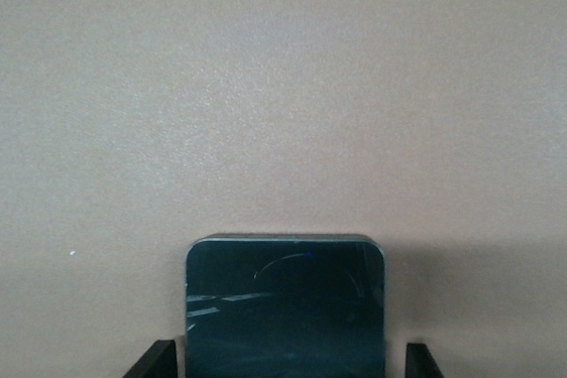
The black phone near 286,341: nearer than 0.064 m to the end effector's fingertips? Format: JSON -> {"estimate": true}
